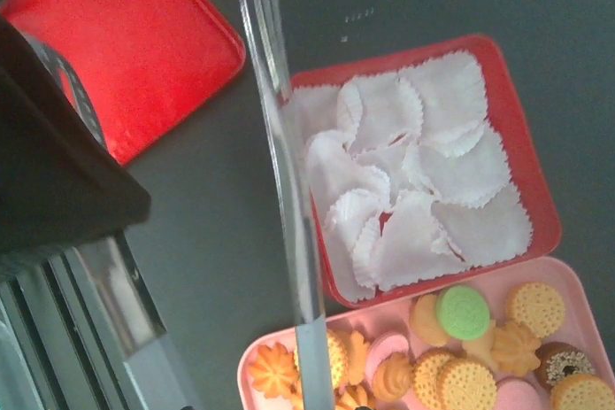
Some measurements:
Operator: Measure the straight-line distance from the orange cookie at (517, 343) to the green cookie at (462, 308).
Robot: 0.052 m
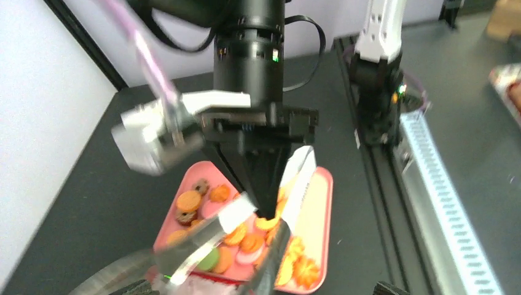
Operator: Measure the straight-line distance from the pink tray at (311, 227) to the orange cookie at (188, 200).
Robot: 0.233 m
